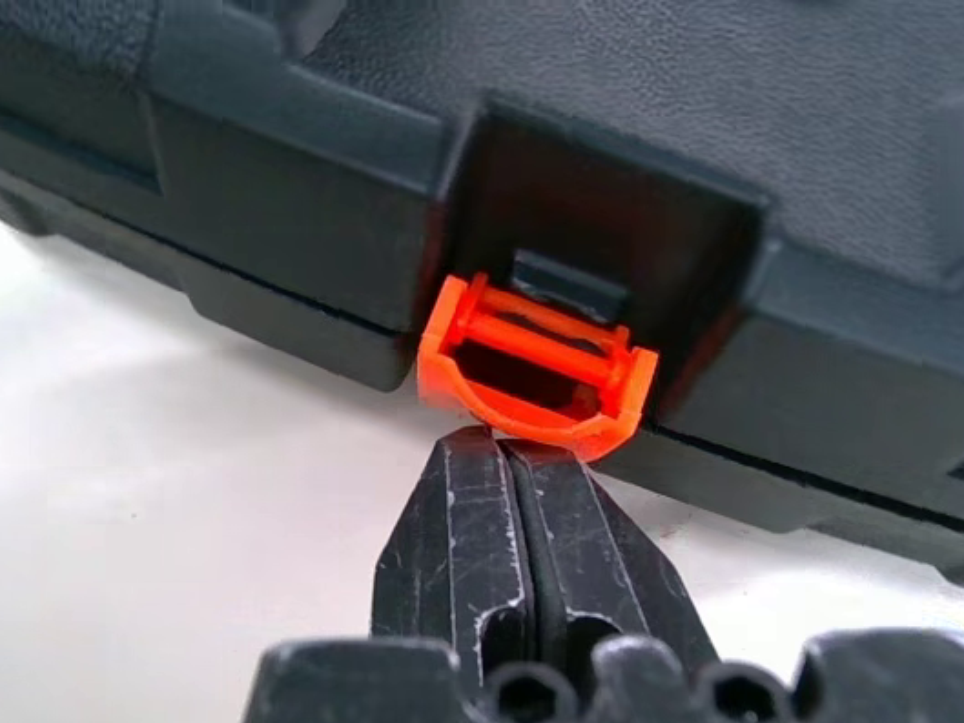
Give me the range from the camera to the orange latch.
83 millimetres
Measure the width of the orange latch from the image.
16 millimetres
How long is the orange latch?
27 millimetres
